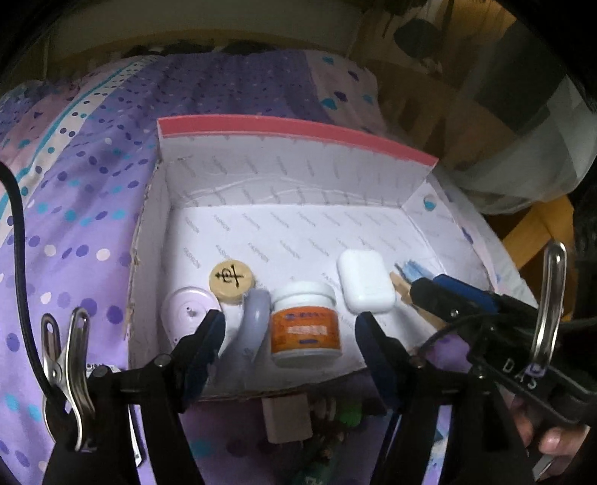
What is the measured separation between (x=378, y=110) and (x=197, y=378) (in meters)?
0.730

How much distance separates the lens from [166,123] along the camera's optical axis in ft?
0.431

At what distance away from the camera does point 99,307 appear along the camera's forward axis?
0.357 ft

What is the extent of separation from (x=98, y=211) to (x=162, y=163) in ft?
0.263

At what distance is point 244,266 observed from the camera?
0.157m

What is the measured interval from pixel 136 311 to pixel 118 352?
0.050 metres

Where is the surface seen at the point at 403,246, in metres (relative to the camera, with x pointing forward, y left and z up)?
(0.241, -0.118, -0.003)

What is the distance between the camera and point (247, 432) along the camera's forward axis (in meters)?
0.096

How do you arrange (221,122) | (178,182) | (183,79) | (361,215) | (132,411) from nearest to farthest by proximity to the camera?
(132,411) → (221,122) → (178,182) → (361,215) → (183,79)

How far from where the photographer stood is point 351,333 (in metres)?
0.157

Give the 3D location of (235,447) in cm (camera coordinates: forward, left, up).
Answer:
(8.7, 3.4, -11.4)

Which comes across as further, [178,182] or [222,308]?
[178,182]

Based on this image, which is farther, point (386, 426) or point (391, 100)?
point (391, 100)

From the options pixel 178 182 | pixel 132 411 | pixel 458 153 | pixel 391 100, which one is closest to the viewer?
pixel 132 411

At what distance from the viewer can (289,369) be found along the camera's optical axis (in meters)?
0.129

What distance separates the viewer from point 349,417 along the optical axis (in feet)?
0.363

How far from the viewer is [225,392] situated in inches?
4.24

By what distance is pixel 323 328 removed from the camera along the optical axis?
0.114 metres

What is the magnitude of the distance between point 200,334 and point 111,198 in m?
0.179

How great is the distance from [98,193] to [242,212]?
0.513 ft

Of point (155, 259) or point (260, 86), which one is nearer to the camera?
point (155, 259)

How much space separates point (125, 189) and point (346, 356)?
0.245 meters

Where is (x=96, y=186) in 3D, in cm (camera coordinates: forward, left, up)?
(17.0, 21.0, 6.3)
